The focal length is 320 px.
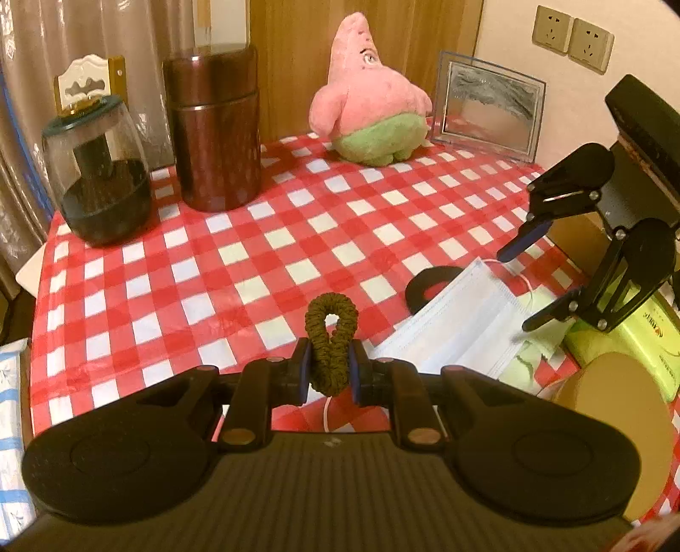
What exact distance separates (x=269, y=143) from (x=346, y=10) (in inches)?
10.27

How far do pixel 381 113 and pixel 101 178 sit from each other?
35.1 centimetres

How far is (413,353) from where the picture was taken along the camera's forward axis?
0.787 ft

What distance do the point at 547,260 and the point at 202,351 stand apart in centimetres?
39.9

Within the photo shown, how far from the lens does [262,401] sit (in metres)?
0.07

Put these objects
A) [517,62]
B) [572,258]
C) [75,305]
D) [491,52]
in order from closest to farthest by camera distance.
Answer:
[75,305], [572,258], [517,62], [491,52]

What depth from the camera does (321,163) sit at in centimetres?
44.1

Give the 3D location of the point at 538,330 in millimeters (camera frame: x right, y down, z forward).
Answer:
(197, 59, 251)

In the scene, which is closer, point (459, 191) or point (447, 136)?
point (459, 191)

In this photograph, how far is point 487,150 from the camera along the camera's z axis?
0.50 m

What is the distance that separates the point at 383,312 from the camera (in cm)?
28.1

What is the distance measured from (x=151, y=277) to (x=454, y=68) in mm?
549

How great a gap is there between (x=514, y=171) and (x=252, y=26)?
0.49 meters

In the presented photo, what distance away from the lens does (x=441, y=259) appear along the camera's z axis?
0.33 m

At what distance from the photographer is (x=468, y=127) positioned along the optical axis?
48.6 cm

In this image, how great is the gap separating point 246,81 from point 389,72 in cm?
20.7

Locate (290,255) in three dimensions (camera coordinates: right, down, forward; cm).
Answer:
(-4.1, -1.4, 32.2)

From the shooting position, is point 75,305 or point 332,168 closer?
point 75,305

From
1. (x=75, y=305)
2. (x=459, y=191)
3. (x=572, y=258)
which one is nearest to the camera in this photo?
(x=75, y=305)

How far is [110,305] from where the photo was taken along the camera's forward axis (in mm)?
256

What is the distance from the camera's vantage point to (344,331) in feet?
0.49

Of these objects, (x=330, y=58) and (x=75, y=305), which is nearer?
(x=75, y=305)

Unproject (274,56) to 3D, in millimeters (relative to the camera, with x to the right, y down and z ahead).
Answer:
(-84, -316, 390)
